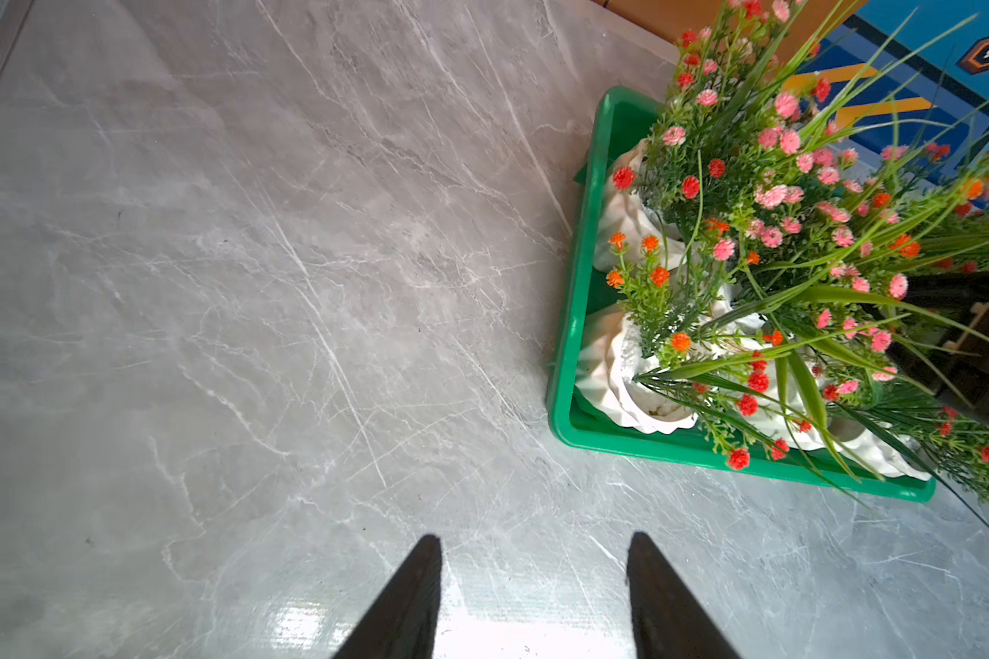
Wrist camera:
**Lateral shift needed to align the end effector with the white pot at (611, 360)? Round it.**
right by 5 cm

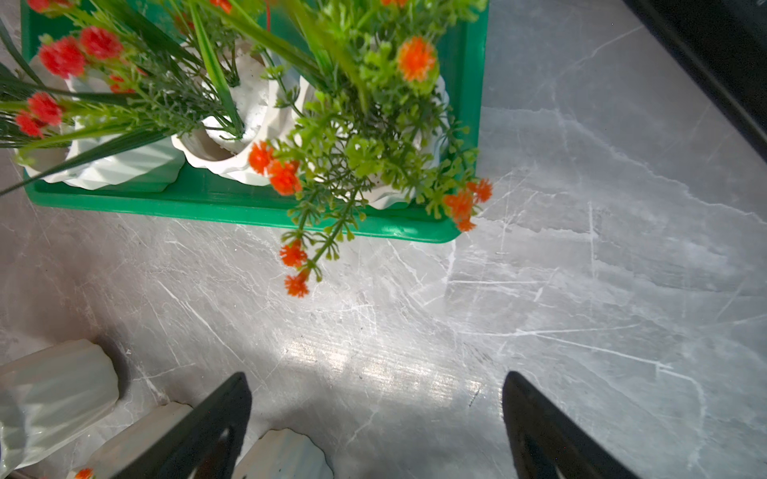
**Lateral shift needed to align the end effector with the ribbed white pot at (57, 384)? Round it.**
left by 31 cm

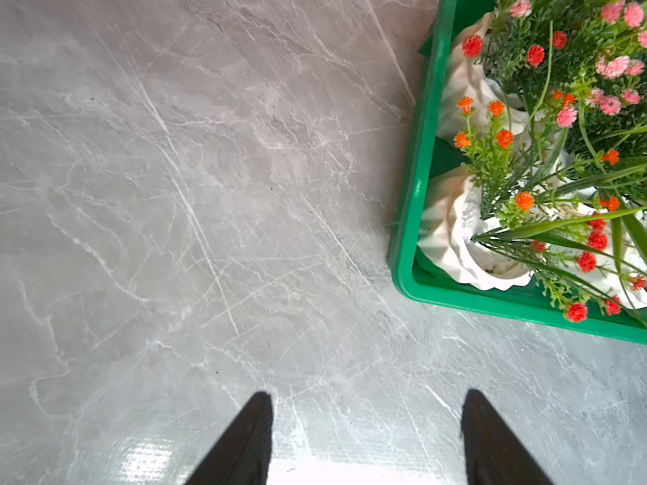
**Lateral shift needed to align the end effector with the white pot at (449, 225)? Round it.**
right by 5 cm

